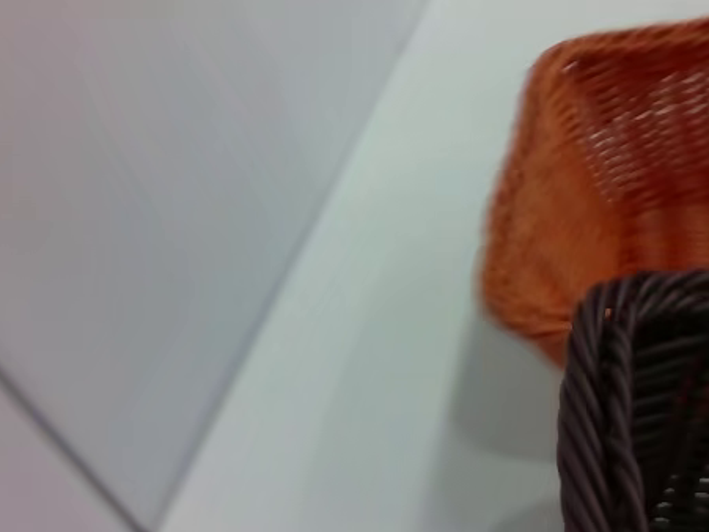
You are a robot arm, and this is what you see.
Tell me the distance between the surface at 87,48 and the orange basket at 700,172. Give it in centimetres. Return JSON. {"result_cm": 30.9}
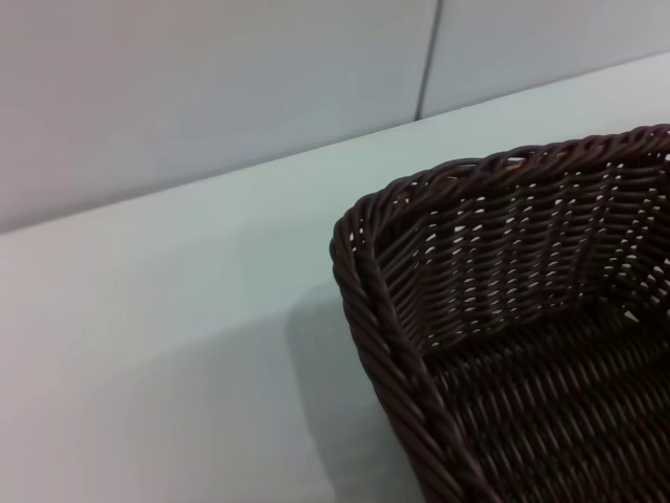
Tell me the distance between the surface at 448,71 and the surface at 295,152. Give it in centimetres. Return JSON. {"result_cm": 13.5}
